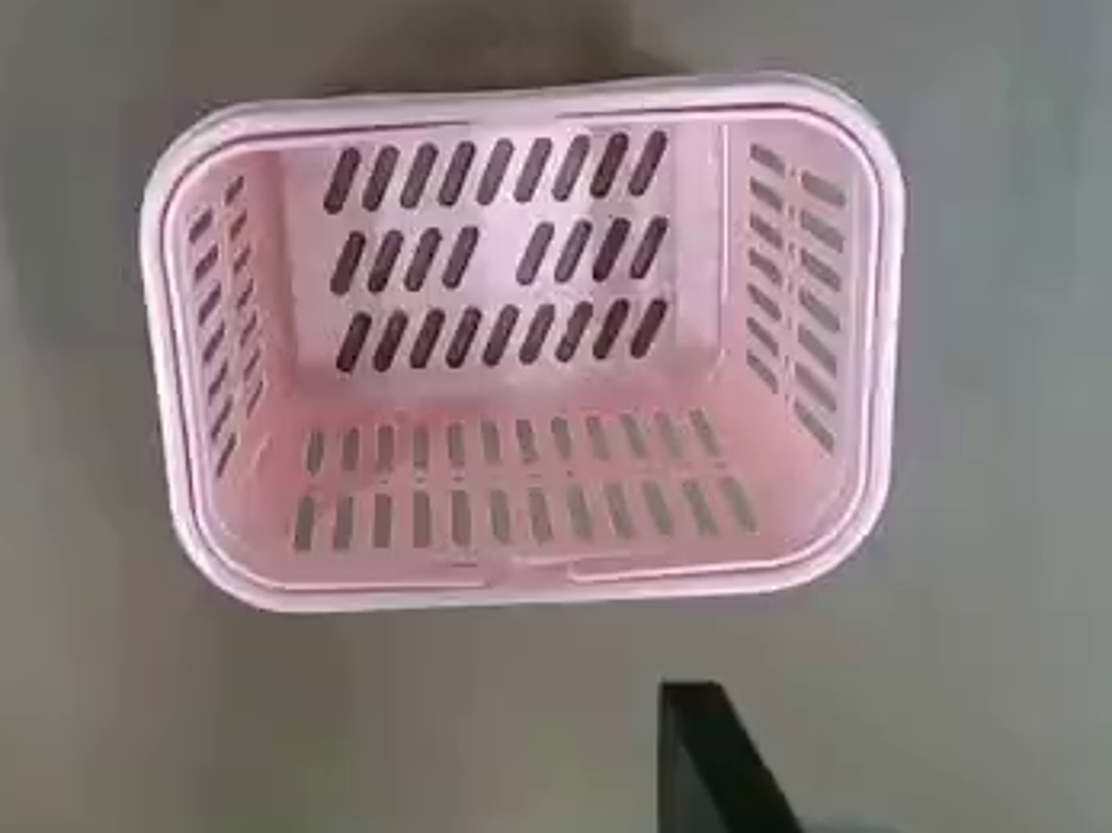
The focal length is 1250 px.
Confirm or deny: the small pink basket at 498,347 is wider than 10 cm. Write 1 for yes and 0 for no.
1
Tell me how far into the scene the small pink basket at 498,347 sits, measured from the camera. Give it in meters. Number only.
0.616
